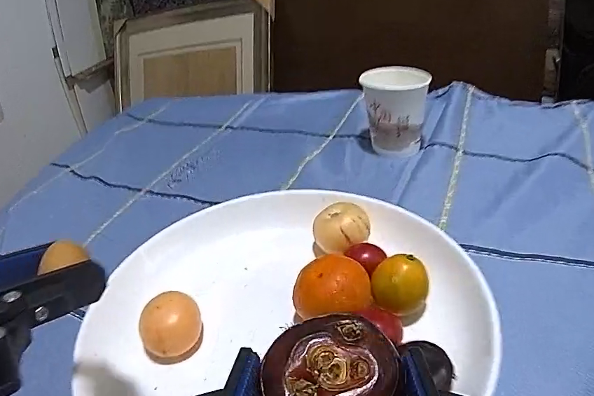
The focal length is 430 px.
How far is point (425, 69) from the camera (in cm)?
116.7
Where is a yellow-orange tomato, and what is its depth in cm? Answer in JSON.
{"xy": [399, 282], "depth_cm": 25.3}
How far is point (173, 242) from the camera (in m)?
0.312
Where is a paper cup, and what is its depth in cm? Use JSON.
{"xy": [394, 111], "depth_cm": 41.1}
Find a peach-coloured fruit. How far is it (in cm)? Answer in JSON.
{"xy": [169, 324], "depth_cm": 24.6}
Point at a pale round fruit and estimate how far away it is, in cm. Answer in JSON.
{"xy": [341, 224], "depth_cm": 29.7}
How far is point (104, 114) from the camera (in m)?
1.459
